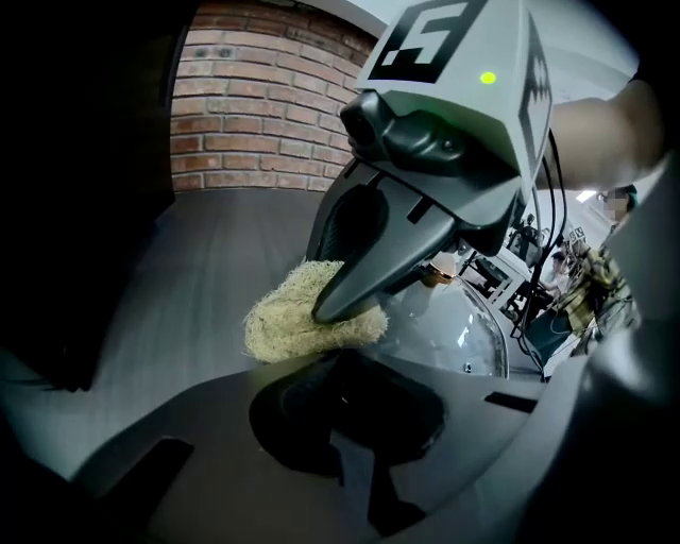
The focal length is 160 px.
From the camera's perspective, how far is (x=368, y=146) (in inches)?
3.81

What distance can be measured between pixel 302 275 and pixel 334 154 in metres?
0.629

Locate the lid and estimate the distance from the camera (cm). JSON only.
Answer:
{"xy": [456, 328], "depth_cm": 17.1}

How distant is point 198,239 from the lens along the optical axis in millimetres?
199

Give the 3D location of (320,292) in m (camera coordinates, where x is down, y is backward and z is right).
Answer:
(0.016, -0.115, -0.015)

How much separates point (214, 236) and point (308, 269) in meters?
0.213

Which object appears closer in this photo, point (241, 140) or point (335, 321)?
point (335, 321)

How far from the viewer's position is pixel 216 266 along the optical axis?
168 mm

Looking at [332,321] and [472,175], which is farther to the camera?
[332,321]

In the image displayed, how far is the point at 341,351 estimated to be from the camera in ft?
0.295

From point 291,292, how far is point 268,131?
57.5 centimetres

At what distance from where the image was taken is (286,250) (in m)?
0.230

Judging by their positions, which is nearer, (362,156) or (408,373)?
(408,373)

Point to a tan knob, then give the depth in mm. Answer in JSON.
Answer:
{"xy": [439, 274], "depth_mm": 135}

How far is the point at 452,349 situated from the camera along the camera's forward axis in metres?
0.147

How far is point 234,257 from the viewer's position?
0.189 m

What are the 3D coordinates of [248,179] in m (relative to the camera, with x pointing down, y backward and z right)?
(-0.312, -0.455, -0.315)

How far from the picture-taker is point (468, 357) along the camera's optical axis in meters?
0.140

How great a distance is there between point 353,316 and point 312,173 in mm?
615
